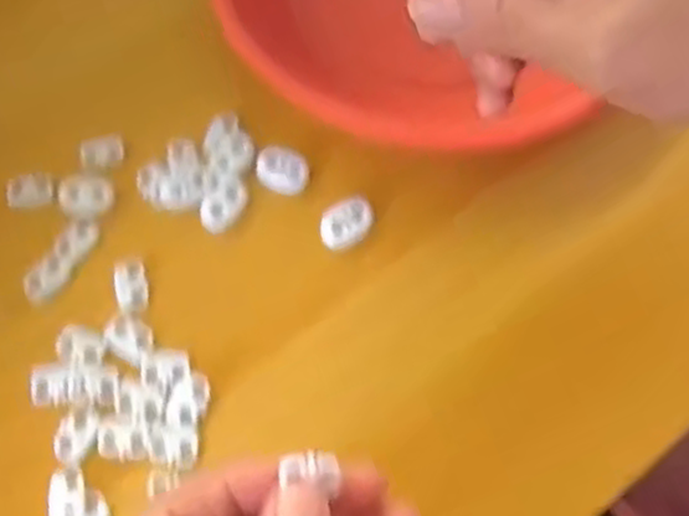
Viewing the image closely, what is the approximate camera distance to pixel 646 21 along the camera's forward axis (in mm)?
260

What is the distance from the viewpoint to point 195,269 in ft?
1.139

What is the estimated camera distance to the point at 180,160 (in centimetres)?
36.5

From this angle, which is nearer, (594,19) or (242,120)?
(594,19)

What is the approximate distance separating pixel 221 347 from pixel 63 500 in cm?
7.8

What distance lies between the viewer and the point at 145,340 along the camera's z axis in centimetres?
33.5

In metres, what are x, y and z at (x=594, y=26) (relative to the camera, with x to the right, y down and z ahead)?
(0.074, -0.069, 0.264)

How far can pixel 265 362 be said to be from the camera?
1.099 ft

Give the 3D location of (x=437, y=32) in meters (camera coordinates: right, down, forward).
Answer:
(0.030, -0.074, 0.289)

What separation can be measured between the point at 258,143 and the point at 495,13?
12.8 centimetres

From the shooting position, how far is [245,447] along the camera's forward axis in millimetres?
324

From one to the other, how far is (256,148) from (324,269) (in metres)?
0.061

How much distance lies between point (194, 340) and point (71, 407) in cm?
5.2

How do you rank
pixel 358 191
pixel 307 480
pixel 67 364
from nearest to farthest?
pixel 307 480
pixel 67 364
pixel 358 191

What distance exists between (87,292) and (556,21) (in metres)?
0.201

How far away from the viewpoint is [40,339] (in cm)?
33.6

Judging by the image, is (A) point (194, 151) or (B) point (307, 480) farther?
(A) point (194, 151)

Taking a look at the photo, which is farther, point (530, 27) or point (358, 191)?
point (358, 191)

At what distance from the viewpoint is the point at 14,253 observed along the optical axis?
0.345 metres

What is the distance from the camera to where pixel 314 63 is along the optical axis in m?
0.385

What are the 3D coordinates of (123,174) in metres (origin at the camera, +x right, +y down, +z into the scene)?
(-0.092, -0.035, 0.361)

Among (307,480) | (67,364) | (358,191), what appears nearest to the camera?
(307,480)
